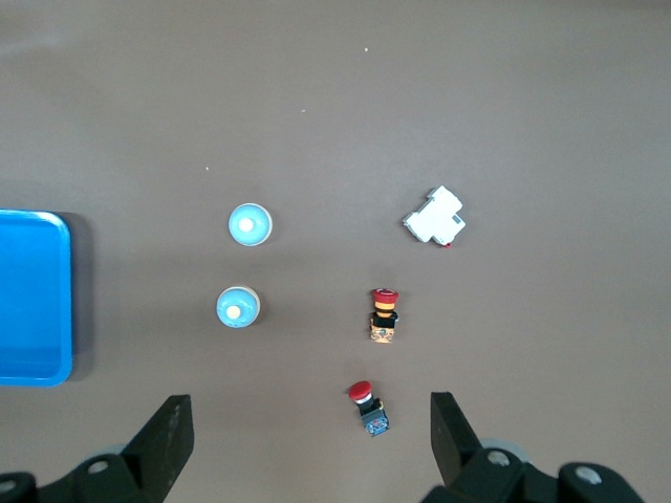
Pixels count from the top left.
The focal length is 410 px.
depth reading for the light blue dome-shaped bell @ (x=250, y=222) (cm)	57.2
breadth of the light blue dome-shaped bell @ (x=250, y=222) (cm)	6.0
